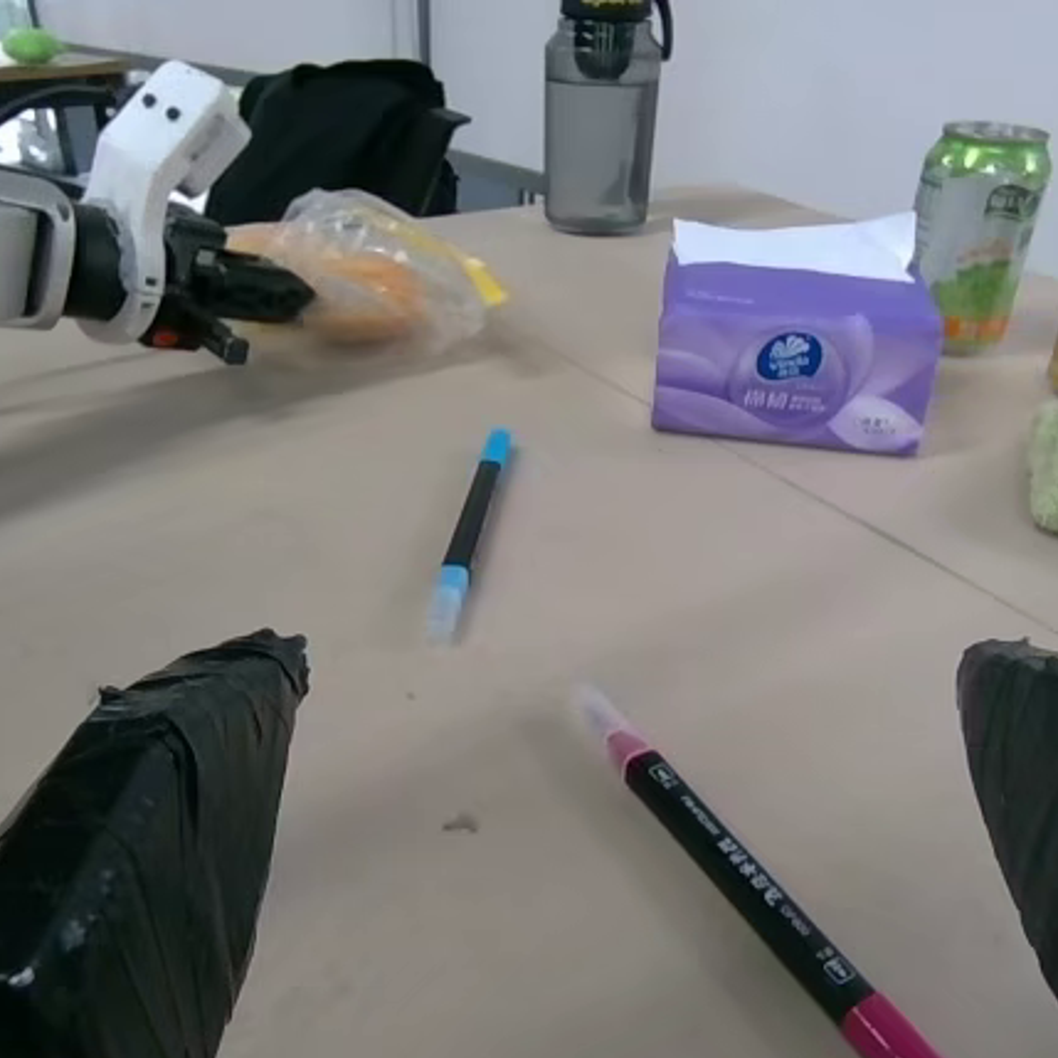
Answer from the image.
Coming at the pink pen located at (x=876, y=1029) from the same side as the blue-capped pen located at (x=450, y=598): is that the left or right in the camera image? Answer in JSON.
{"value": "left"}
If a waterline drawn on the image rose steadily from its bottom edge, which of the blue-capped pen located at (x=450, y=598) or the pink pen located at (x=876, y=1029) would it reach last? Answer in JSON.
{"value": "the blue-capped pen"}
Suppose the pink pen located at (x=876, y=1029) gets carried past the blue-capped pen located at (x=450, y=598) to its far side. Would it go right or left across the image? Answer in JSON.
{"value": "left"}
